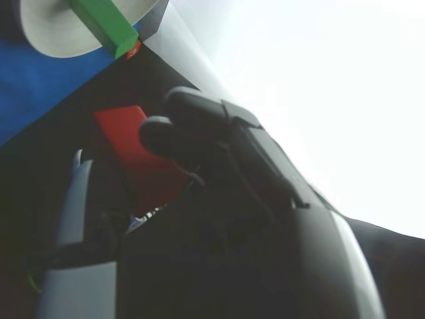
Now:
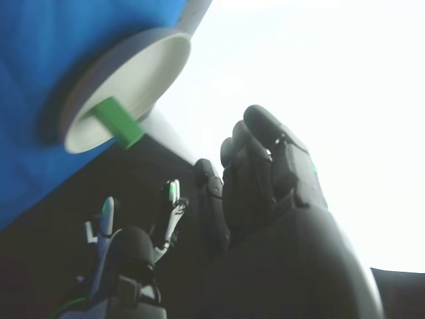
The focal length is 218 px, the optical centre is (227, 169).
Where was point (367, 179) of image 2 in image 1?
[409, 134]
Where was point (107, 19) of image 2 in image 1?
out of view
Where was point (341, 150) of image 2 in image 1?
[388, 94]
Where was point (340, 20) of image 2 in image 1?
out of view
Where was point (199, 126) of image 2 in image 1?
[215, 46]
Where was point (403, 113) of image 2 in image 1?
out of view
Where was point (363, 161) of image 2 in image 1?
[412, 111]
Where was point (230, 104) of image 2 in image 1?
[256, 16]
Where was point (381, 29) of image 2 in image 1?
out of view
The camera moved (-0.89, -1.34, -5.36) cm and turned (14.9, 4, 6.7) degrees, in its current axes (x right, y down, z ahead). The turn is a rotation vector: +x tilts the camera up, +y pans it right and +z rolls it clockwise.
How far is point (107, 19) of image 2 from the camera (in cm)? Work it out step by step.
Match in image 1: out of view, so can't triangulate
Depth ≈ 17.3 cm
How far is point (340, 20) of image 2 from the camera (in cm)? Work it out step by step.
Match in image 1: out of view, so can't triangulate
Depth ≈ 27.5 cm
